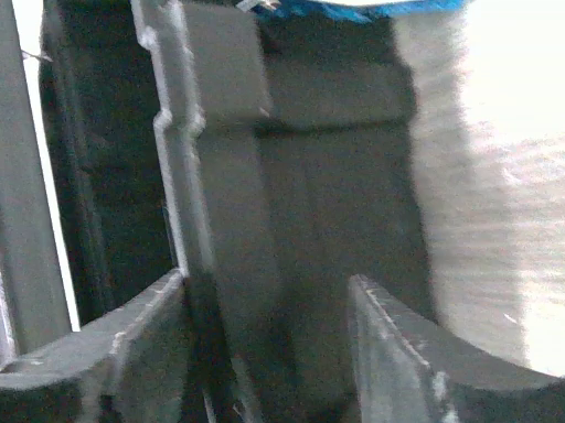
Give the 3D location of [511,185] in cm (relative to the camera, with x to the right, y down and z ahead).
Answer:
(7.8, -0.9, 16.3)

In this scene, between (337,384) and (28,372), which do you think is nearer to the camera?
(28,372)

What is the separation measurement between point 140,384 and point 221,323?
31 mm

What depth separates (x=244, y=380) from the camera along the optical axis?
11.9 centimetres

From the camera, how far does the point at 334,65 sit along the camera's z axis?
0.568ft

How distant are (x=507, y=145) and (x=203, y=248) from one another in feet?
0.357

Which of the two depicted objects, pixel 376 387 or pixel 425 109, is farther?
pixel 425 109

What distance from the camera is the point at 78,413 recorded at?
64 mm

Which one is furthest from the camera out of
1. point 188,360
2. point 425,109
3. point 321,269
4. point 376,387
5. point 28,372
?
point 425,109

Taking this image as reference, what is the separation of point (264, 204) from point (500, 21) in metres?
0.102

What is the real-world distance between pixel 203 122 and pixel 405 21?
4.52 inches

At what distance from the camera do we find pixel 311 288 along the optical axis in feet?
0.508

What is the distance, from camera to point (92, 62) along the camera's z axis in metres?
0.196

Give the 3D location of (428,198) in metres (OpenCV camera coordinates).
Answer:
(0.060, -0.005, 0.195)

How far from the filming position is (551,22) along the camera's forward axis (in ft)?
0.474

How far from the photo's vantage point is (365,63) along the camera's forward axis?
0.183 m

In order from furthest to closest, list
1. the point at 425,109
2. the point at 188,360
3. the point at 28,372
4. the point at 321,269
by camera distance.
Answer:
the point at 425,109 > the point at 321,269 > the point at 188,360 > the point at 28,372

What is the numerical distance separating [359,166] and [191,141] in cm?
7.6

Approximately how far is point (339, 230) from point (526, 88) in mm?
76

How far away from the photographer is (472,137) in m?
0.174

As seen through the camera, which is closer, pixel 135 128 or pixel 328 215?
pixel 328 215

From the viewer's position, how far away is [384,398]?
0.336 feet

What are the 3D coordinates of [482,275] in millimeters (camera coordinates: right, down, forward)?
(75, 24, 178)
